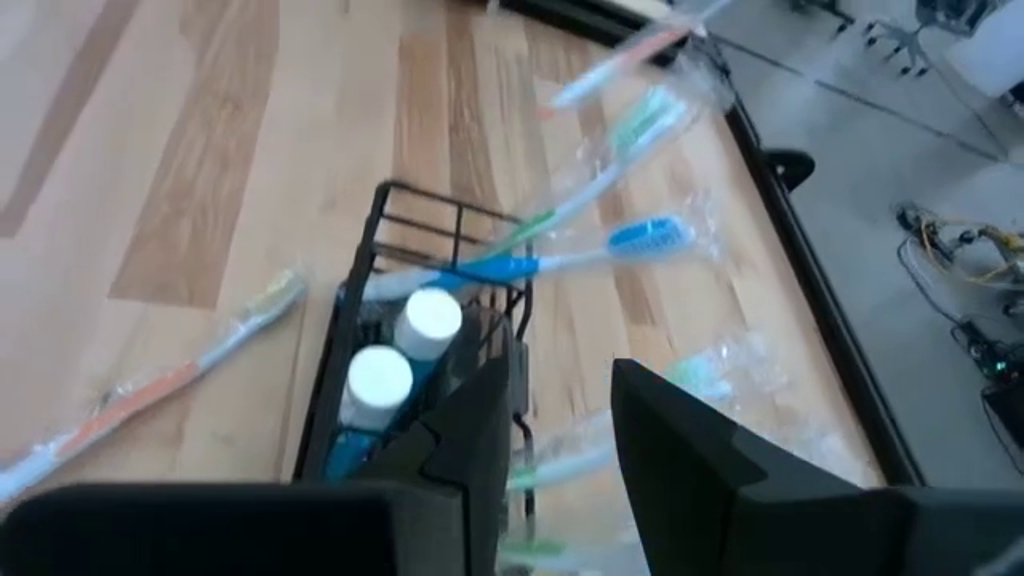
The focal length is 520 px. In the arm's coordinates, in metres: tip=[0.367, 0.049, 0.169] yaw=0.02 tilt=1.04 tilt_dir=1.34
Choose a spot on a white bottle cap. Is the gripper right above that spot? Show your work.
White bottle cap: pixel (378, 383)
Where the gripper would land: (384, 537)
Error right in the image ~ -0.028 m
Error up in the image ~ 0.029 m
Image right, in the arm's axes = (cos(yaw), sin(yaw)) = (cos(0.02), sin(0.02)) = (1.000, 0.020)
Image up, in the arm's axes = (-sin(yaw), cos(yaw)) = (-0.020, 1.000)
Move = error right * image right + error up * image up = -0.028 * (1.000, 0.020) + 0.029 * (-0.020, 1.000) = (-0.029, 0.028) m
Goal = tip + move = (0.367, 0.049) + (-0.029, 0.028) = (0.338, 0.077) m
Distance to move = sqrt((-0.029)**2 + 0.028**2) = 0.040 m
Lined up (within 0.02 m)? 0.040 >= 0.02, so no
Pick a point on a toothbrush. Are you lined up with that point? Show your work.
Toothbrush: pixel (125, 402)
Where the gripper would land: (384, 537)
Error right in the image ~ -0.123 m
Error up in the image ~ 0.044 m
Image right, in the arm's axes = (cos(yaw), sin(yaw)) = (cos(0.02), sin(0.02)) = (1.000, 0.020)
Image up, in the arm's axes = (-sin(yaw), cos(yaw)) = (-0.020, 1.000)
Move = error right * image right + error up * image up = -0.123 * (1.000, 0.020) + 0.044 * (-0.020, 1.000) = (-0.124, 0.042) m
Goal = tip + move = (0.367, 0.049) + (-0.124, 0.042) = (0.243, 0.091) m
Distance to move = sqrt((-0.124)**2 + 0.042**2) = 0.131 m
Lined up (within 0.02 m)? 0.131 >= 0.02, so no
